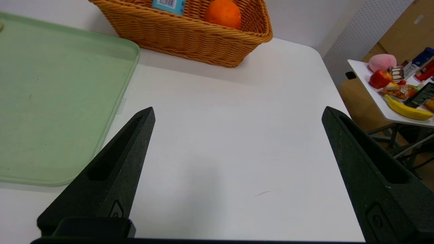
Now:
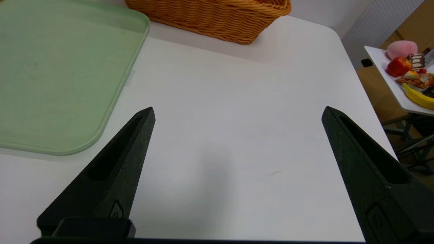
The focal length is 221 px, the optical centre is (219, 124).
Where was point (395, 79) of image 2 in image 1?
[378, 90]
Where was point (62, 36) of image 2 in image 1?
[55, 67]
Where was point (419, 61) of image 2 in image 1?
[398, 73]
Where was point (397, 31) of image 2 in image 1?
[379, 43]
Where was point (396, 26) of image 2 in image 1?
[378, 38]
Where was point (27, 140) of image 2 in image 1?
[21, 172]
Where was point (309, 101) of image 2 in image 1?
[294, 121]
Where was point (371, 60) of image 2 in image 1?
[354, 73]
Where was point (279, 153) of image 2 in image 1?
[265, 173]
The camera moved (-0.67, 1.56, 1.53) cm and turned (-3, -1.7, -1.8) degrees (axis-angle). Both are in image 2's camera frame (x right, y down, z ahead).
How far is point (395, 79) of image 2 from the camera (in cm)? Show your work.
Same point in image 1: (378, 90)
Lens distortion: small
Without the rotation = (378, 90) rotated by (3, 1.7, 1.8) degrees = (391, 82)
Parallax in x = 391 - 395 = -4 px, too small to triangulate
Estimated depth ≈ 96.0 cm
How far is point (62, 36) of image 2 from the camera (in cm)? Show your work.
Same point in image 1: (55, 67)
Lens distortion: small
Without the rotation = (55, 67) rotated by (3, 1.7, 1.8) degrees = (65, 51)
Parallax in y = 51 - 36 = 15 px
Pixels from centre = 51 - 124 = -73 px
Depth = (focal length · move down - pixels from centre · move ahead) / parallax = (221 · 1.56 - (-73) · 1.53) / 15 = (344.76 - (-111.69)) / 15 = 456.45 / 15 = 30.4 cm
